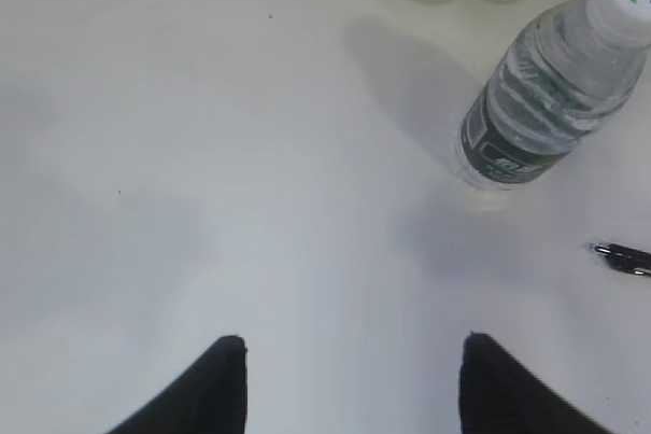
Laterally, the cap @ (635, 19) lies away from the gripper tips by 98mm to the right.
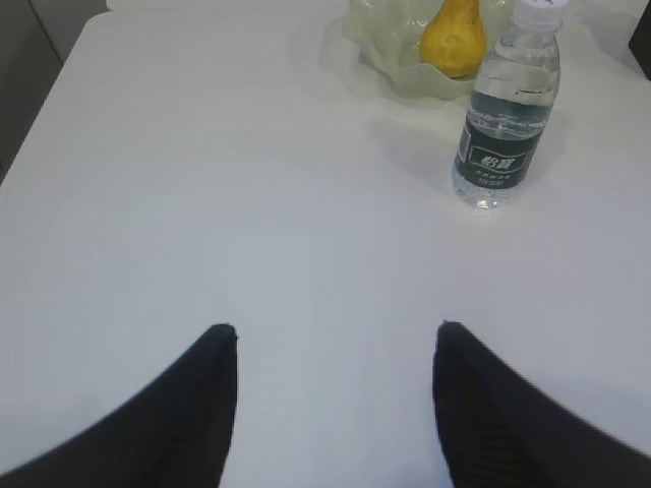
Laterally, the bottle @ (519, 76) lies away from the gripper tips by 125mm to the right.
